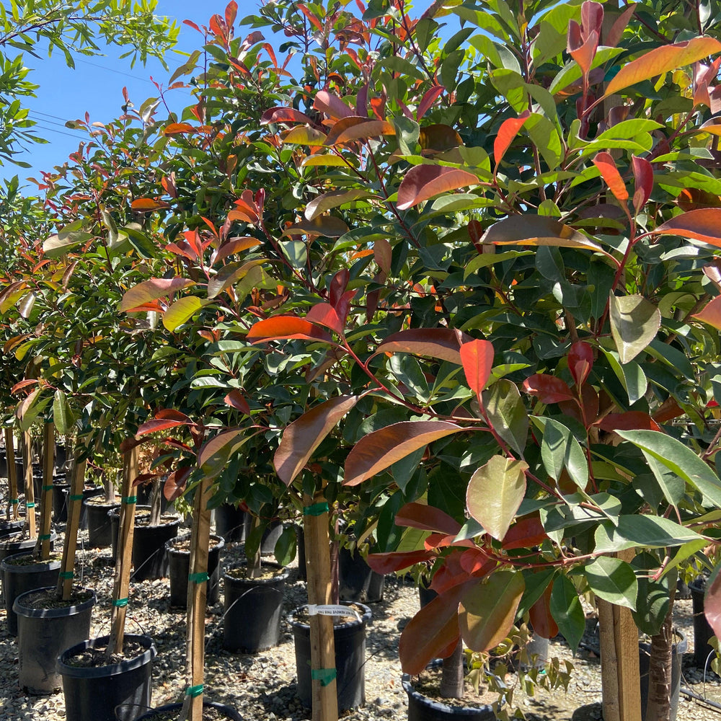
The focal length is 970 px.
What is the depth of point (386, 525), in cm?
202.0
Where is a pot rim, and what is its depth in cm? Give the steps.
Pixel: (110, 667)
Edges: (58, 667), (157, 649)
Size in pixels = √((157 - 58)² + (667 - 649)²) = 101 px
Real size ≈ 38.6 cm
Distance from the camera = focal length · real size / size in pixels = 970 · 38.6 / 101 = 370.7 cm
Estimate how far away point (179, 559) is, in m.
5.053
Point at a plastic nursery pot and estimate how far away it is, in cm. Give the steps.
Pixel: (342, 656)
Edges: (306, 607), (344, 709)
Size in pixels = √((344 - 306)² + (709 - 607)²) = 109 px
Real size ≈ 45.8 cm
Distance from the camera = focal length · real size / size in pixels = 970 · 45.8 / 109 = 407.6 cm
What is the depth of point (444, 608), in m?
1.835
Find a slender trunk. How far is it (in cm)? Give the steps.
Pixel: (453, 674)
Edges: (450, 698), (458, 639)
Size in pixels = √((458 - 450)² + (698 - 639)²) = 60 px
Real size ≈ 20.8 cm
Distance from the camera = focal length · real size / size in pixels = 970 · 20.8 / 60 = 336.3 cm
